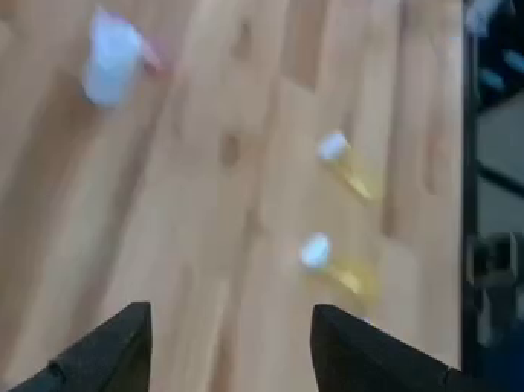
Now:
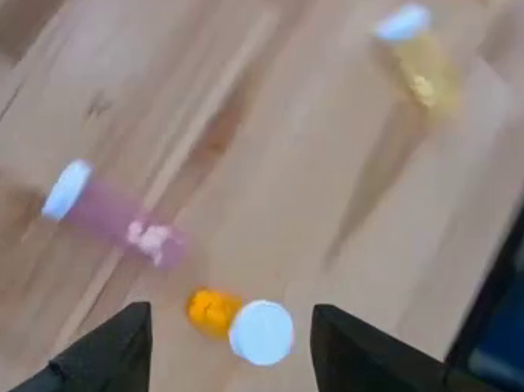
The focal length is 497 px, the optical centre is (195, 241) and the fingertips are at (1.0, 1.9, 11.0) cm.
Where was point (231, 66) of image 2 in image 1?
[211, 338]
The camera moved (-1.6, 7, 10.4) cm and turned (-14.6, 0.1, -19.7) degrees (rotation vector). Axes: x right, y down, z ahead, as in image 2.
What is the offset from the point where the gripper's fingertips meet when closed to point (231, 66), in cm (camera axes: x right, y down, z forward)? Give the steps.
Same point in image 1: (211, 338)
Lens distortion: small
Without the rotation = (211, 338) rotated by (14.6, -0.1, 19.7) degrees = (198, 212)
Shift in y = 212 − 66 = 146 px
Pixels from centre = 212 − 241 = -29 px
Depth = (focal length × move down − pixels from centre × move ahead) / shift = (497 × 7 − (-29) × 10.4) / 146 = (3479 − (-301.6)) / 146 = 3780.6 / 146 = 25.9 cm
Right of the camera = (x − centre x) × depth / focal length = (231 − 195) × 25.9 / 497 = 1.9 cm
Down from the camera = (y − centre y) × depth / focal length = (66 − 241) × 25.9 / 497 = -9.1 cm
Offset = (right, down, depth) − fingertips = (1.9, -9.1, 25.9) − (1.0, 1.9, 11.0) = (0.9, -11.0, 14.9) cm
Between the fingers? no
